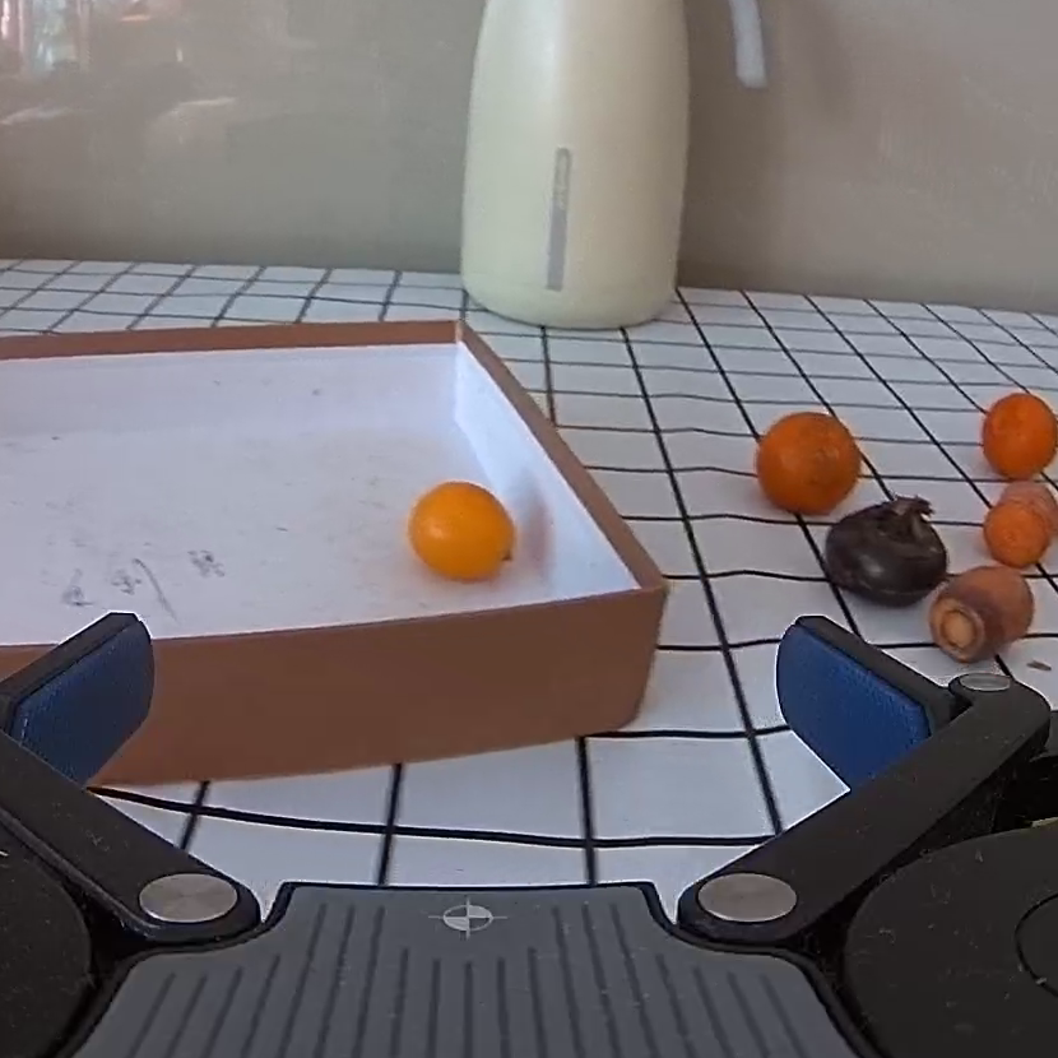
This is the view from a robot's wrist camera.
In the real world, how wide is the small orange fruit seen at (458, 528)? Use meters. Around 0.034m, I'd say.
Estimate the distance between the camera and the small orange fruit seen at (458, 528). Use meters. 0.300m or so.
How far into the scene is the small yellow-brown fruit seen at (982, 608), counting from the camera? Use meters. Roughly 0.259m.
